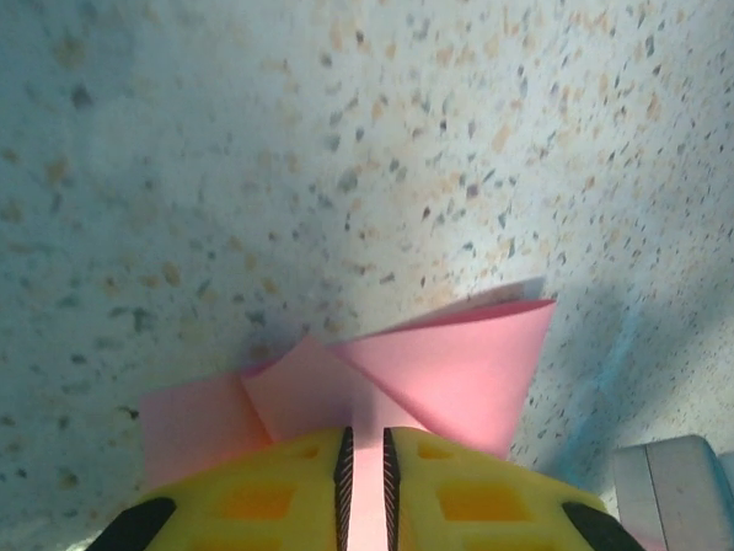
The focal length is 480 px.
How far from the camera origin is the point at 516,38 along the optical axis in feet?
0.280

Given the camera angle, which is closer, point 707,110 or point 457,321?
point 457,321

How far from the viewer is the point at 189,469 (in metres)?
0.080

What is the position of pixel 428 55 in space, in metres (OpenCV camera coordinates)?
(0.010, -0.035, 0.076)

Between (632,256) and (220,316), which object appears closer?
(220,316)

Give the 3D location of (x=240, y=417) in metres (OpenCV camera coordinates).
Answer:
(-0.022, 0.024, 0.082)

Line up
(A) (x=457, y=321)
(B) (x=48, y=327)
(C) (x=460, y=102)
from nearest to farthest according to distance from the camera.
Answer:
(B) (x=48, y=327)
(C) (x=460, y=102)
(A) (x=457, y=321)

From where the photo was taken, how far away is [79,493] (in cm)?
7.0

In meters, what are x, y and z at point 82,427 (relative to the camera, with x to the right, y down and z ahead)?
(-0.040, 0.021, 0.067)

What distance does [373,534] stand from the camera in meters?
0.113

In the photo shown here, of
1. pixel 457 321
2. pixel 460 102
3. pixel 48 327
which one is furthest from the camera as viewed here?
pixel 457 321

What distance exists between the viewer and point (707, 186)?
0.156 m

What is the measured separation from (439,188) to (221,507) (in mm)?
62

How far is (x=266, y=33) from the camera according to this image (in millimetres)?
61

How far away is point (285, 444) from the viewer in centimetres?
8.0

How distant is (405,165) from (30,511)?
0.252 ft

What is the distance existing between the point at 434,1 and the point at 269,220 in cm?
4.2

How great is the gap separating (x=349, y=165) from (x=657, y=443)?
0.115 meters

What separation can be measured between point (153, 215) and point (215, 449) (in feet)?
0.139

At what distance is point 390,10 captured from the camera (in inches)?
2.73

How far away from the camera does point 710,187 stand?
157 millimetres

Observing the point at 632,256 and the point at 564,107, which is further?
the point at 632,256
